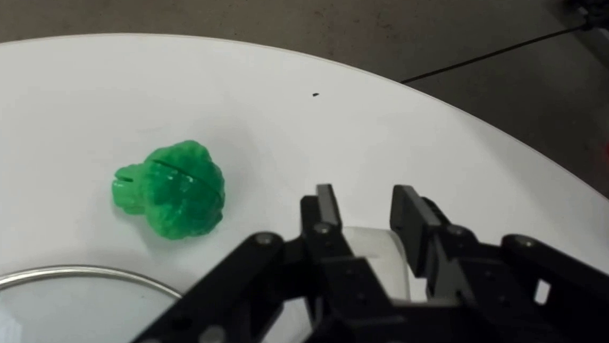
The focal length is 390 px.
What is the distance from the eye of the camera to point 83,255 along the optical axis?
230mm

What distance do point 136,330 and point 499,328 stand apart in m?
0.201

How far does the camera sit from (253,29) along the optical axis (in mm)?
1052

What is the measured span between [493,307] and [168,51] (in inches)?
10.17

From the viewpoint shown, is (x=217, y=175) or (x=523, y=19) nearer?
(x=217, y=175)

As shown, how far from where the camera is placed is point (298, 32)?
1.053 m

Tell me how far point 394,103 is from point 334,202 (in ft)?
0.475

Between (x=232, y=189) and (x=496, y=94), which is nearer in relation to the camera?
(x=232, y=189)

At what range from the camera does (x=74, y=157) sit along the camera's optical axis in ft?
0.813

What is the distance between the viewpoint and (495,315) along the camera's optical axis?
8.6 centimetres

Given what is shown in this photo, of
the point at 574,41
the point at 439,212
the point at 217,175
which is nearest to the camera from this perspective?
the point at 439,212

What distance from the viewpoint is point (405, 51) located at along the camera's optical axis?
1054 millimetres

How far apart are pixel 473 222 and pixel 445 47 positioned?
93.6 cm

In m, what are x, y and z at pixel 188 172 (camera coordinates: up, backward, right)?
(0.000, -0.195, -0.059)

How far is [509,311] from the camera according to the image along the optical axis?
0.288ft

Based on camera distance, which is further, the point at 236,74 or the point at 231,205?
the point at 236,74

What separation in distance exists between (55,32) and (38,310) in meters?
1.081

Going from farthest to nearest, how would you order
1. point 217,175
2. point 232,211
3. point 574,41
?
point 574,41
point 232,211
point 217,175

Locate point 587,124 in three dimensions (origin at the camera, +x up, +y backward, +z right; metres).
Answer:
(0.124, -1.066, 0.753)

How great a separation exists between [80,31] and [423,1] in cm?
95.1

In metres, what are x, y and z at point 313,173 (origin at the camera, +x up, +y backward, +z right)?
(-0.001, -0.256, 0.005)

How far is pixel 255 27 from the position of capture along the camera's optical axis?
3.457 ft

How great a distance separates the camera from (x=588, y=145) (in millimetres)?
1051
